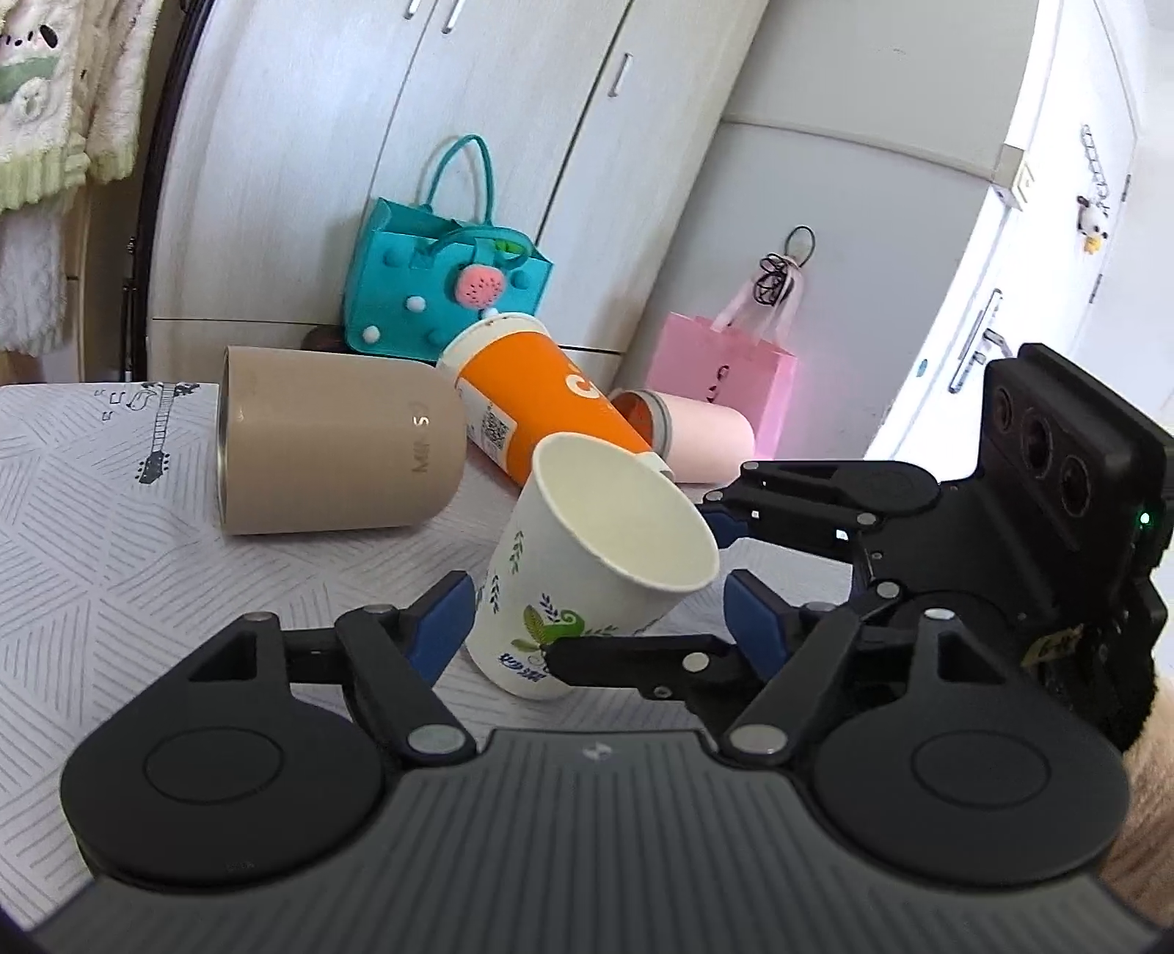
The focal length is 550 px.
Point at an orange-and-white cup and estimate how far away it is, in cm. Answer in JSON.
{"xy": [519, 389], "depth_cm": 29.1}
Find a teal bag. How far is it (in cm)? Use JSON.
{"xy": [425, 273], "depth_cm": 72.5}
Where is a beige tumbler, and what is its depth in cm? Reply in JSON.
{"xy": [323, 442], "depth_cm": 18.3}
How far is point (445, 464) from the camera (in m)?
0.219
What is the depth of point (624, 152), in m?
1.007
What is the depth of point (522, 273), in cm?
79.7
